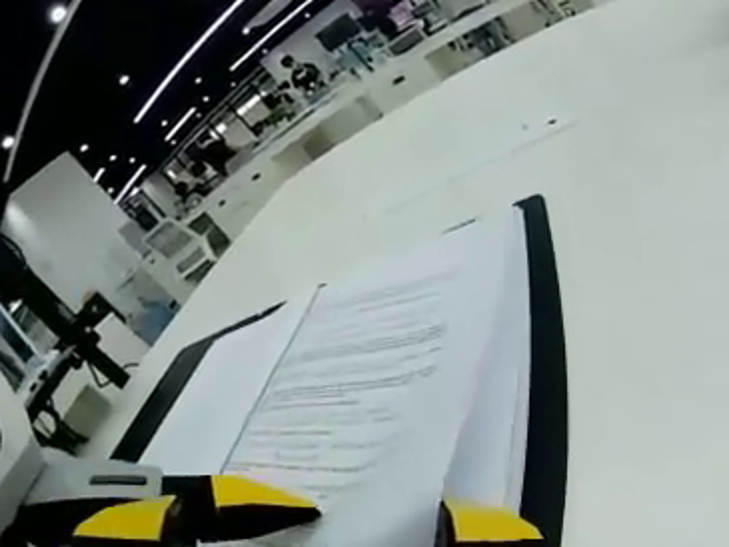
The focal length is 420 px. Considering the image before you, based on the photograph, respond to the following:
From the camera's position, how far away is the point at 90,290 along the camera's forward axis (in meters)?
3.83

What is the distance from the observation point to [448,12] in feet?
12.04

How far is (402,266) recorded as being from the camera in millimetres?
306

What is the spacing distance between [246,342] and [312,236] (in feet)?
0.66

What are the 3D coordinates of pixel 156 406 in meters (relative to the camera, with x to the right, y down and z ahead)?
(-0.241, 0.153, 0.433)

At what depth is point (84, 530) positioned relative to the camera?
2.50 inches

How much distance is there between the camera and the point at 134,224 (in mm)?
3584

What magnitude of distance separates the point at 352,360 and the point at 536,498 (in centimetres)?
14.5

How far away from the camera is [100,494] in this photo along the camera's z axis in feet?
0.43

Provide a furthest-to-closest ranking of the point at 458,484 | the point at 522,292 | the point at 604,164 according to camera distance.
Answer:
the point at 604,164
the point at 522,292
the point at 458,484

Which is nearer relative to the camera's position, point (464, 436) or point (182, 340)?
point (464, 436)

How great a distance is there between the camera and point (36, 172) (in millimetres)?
3800

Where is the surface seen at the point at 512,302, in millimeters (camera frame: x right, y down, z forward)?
(75, 13, 205)

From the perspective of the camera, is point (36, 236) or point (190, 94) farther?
point (190, 94)

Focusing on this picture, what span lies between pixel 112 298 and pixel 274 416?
14.615ft

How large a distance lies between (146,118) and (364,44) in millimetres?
3030

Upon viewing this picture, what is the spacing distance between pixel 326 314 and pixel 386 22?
507.7cm

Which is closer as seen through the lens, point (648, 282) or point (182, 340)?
point (648, 282)

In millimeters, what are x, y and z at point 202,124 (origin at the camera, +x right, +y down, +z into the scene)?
(-2122, -2097, 5242)

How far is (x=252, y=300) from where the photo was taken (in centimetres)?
49.9

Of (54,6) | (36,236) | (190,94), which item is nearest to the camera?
(54,6)

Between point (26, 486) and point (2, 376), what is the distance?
0.05m

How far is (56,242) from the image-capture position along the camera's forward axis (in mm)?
3624
